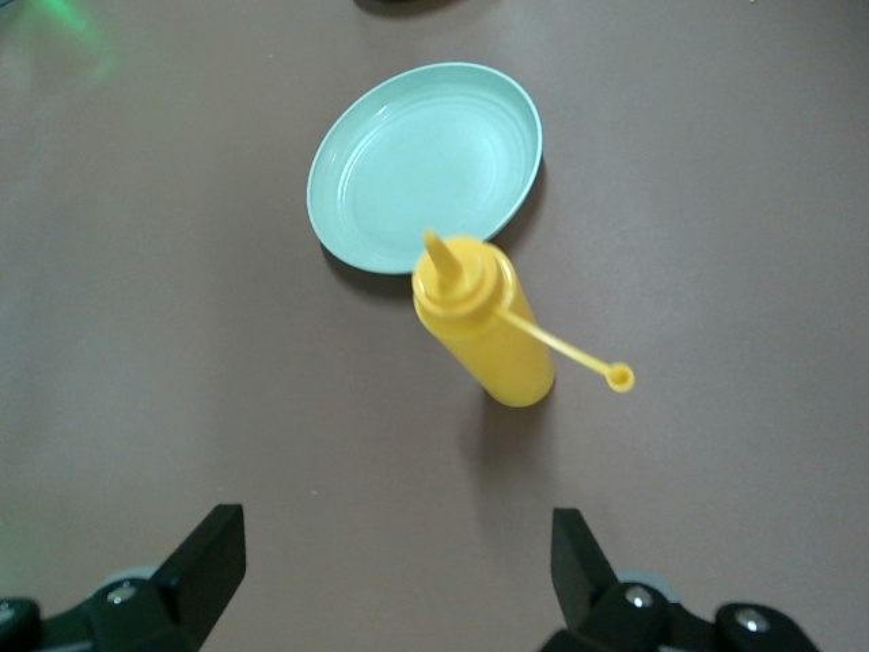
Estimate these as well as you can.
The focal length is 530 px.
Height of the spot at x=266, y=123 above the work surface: 0 inches
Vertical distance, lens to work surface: 13 inches
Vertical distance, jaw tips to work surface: 7 inches
